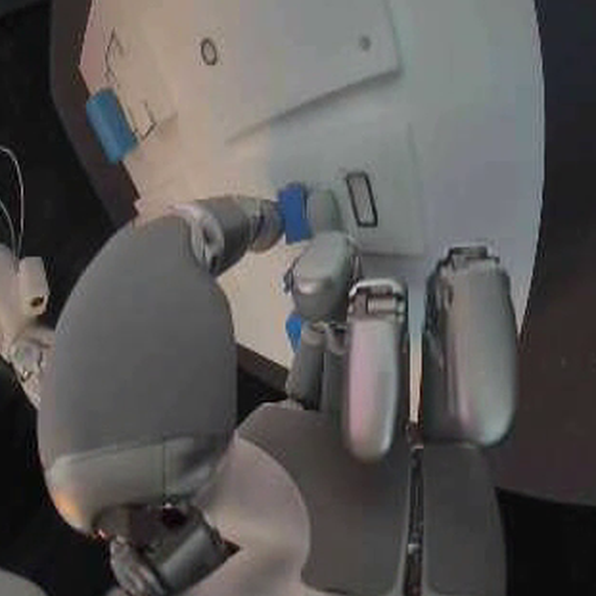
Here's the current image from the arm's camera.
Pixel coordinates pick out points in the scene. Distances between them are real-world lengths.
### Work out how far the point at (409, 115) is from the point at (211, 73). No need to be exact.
104 mm

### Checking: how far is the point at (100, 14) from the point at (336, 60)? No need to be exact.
229 mm

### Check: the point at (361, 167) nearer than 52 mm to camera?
nope

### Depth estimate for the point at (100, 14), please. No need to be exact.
127 mm

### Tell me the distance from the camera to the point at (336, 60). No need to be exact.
82 mm

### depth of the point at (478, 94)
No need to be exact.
68 mm

